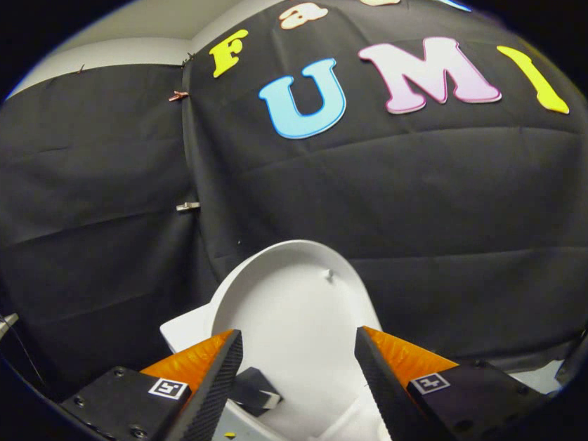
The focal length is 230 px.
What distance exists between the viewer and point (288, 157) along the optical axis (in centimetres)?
76.8

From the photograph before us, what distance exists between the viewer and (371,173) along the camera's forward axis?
0.610 m

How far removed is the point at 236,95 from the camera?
868 mm

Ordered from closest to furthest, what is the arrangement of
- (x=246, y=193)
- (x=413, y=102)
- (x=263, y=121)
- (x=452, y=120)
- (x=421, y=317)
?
(x=452, y=120)
(x=413, y=102)
(x=421, y=317)
(x=263, y=121)
(x=246, y=193)

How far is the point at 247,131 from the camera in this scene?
2.820 feet

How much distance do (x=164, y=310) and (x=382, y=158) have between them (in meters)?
1.025

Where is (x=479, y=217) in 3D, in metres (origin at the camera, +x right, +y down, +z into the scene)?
(0.469, -0.022, 0.447)

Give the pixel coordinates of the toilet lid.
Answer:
(293, 307)

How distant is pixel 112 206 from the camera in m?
0.731

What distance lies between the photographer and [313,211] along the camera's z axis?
74.5 centimetres

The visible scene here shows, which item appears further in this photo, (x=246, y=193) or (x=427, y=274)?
(x=246, y=193)

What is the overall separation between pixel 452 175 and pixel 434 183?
0.057 metres

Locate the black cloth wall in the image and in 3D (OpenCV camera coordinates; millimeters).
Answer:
(440, 208), at (378, -42, 511)

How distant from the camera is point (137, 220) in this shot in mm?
806

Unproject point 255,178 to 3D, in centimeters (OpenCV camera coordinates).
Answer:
(-15.0, -19.1, 87.4)

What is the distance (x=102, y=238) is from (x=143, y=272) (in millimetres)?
242

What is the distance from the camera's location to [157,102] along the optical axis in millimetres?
949

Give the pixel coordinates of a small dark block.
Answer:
(254, 391)

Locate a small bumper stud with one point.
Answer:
(329,275)

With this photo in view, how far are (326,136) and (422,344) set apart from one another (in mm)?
841

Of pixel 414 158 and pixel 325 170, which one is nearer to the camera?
pixel 414 158
